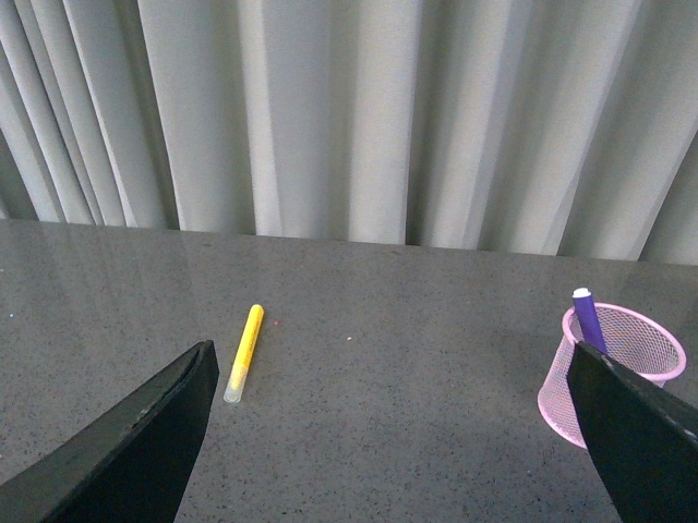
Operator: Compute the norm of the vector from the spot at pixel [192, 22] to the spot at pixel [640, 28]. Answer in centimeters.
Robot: 53.7cm
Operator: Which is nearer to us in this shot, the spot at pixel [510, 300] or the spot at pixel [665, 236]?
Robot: the spot at pixel [510, 300]
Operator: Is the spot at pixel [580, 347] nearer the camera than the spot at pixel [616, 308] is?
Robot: yes
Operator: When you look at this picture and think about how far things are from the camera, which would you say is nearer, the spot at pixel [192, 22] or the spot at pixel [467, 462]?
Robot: the spot at pixel [467, 462]
